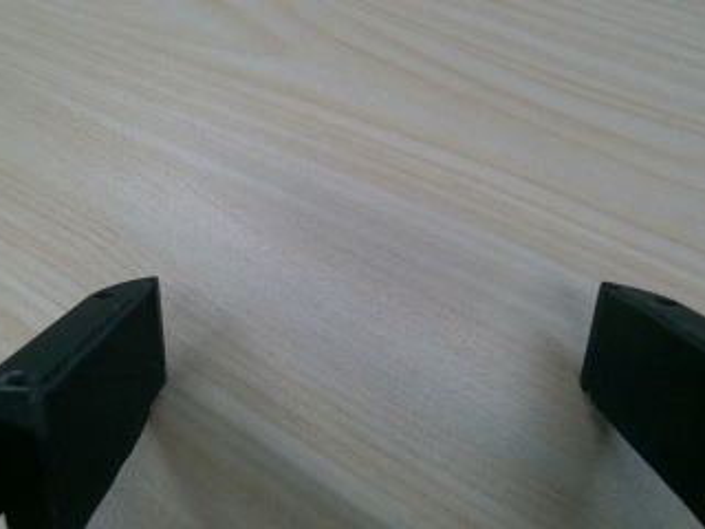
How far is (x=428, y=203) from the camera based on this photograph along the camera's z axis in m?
0.122

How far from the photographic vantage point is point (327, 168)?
12.6 cm

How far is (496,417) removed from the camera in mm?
99

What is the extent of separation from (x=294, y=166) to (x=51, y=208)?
2.45 inches

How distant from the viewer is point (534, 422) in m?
0.099

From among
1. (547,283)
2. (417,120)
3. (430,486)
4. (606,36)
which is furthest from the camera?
(606,36)

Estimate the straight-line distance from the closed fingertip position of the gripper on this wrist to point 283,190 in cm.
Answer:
3.4

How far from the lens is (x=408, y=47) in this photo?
0.150 m

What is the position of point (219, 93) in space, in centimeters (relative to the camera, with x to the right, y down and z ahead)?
(-3.9, -5.0, 13.7)

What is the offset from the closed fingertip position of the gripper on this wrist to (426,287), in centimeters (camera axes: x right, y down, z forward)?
(1.5, -0.1, -0.1)

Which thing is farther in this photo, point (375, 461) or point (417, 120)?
point (417, 120)

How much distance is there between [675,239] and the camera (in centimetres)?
12.1

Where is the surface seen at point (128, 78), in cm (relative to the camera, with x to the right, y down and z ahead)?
(-6.6, -5.5, 13.8)

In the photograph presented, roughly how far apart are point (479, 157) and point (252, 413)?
87 millimetres

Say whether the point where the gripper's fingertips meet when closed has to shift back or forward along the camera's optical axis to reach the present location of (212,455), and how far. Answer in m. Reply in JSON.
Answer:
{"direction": "back", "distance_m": 0.020}

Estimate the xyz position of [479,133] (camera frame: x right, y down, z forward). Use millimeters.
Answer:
(35, -36, 135)

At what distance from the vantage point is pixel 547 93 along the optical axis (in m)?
0.143

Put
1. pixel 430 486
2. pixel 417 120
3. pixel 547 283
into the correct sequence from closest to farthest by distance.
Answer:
pixel 430 486, pixel 547 283, pixel 417 120

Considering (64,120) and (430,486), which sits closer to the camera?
(430,486)

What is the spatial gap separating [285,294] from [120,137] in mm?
66

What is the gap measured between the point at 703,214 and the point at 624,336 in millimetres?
68

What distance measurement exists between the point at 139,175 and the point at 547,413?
4.39 inches

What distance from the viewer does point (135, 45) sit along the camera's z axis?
0.475 ft

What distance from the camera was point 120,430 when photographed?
66 mm

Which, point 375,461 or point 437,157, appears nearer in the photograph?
point 375,461

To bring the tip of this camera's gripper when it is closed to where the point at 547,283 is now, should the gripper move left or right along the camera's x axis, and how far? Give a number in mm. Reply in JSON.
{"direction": "right", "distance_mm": 43}
